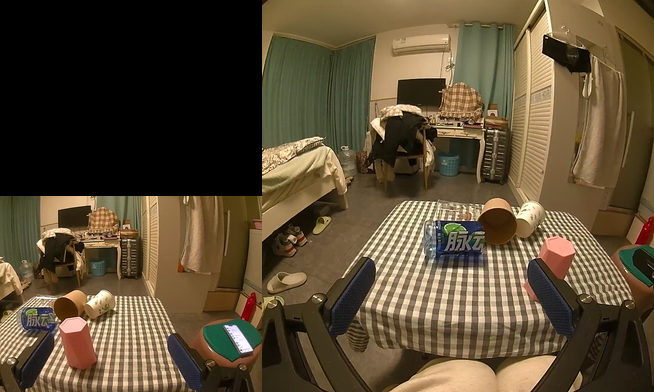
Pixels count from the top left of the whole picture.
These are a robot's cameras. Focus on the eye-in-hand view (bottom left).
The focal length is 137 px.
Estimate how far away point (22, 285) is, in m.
2.120
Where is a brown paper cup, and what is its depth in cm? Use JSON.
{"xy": [69, 306], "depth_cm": 43.8}
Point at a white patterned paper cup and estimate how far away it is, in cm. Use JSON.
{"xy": [100, 303], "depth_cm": 41.0}
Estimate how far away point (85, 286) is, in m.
2.164
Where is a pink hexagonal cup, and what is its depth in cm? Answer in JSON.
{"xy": [78, 343], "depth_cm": 22.7}
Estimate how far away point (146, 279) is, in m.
1.997
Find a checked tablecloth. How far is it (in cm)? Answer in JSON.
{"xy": [133, 343], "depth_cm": 30.9}
